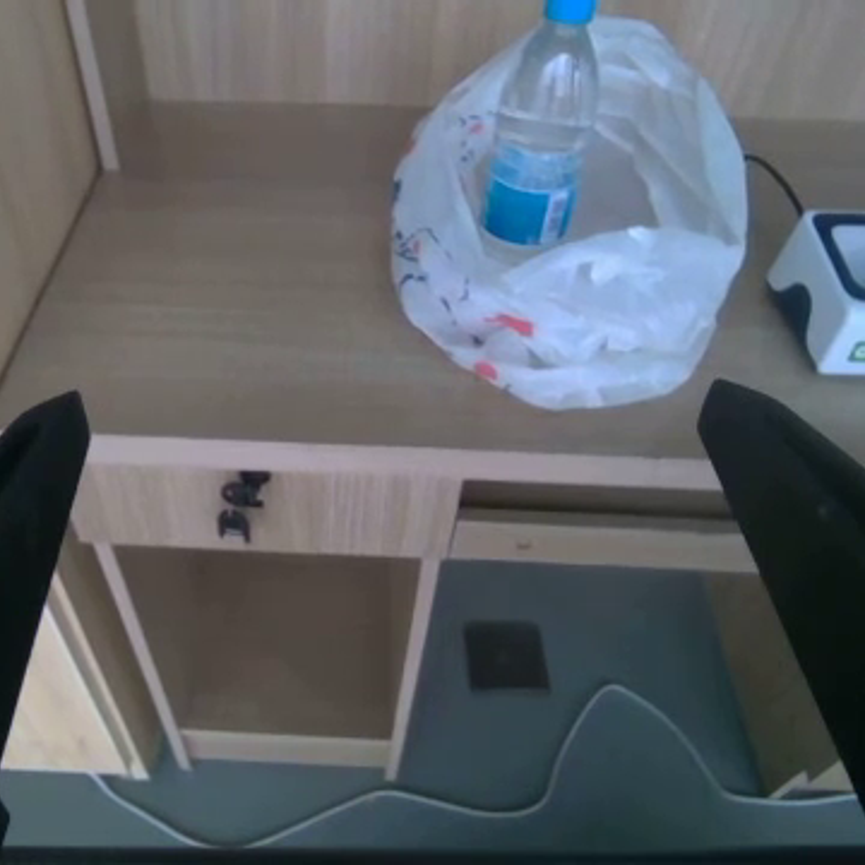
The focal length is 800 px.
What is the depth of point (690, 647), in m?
1.155
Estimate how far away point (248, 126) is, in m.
0.751
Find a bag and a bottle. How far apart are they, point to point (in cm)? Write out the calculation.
Bag: pixel (582, 325), depth ~ 46.9 cm
Bottle: pixel (549, 97), depth ~ 48.2 cm
Difference across the image ~ 14.2 cm
Depth difference = 48.2 - 46.9 = 1.3 cm
Distance = sqrt(difference across the image**2 + depth difference**2) = sqrt(14.2**2 + 1.3**2) = 14.3 cm
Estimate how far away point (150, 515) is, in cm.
58.1
